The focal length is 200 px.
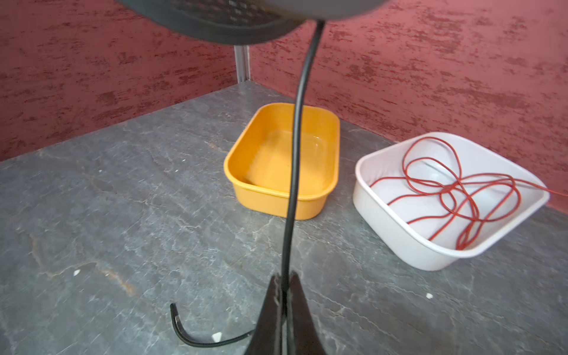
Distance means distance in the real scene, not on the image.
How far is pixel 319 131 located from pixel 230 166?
225mm

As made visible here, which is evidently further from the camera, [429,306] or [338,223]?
[338,223]

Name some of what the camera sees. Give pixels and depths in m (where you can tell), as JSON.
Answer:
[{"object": "empty yellow tray", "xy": [264, 160], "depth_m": 0.398}, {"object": "loose red wire", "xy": [455, 187]}, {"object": "cable", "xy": [296, 138]}, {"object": "white tray", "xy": [399, 240], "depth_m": 0.240}]

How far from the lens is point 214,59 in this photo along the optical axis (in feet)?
2.161

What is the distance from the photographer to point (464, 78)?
35.2cm

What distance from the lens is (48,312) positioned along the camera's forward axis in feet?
0.701

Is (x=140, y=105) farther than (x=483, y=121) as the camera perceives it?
Yes

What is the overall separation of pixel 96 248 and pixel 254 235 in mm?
208

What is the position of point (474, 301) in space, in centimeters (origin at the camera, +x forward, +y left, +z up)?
(23.1, -22.5, -14.0)

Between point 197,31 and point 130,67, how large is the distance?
0.563 meters

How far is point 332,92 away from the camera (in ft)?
1.789

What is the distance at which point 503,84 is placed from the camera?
324 millimetres

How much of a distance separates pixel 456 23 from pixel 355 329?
1.490 ft

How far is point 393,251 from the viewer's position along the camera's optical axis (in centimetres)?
26.1

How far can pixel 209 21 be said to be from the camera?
101 millimetres

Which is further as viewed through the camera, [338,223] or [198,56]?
[198,56]

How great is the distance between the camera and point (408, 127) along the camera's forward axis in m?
0.452

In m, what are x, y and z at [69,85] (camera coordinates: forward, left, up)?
(0.444, 0.471, 0.180)
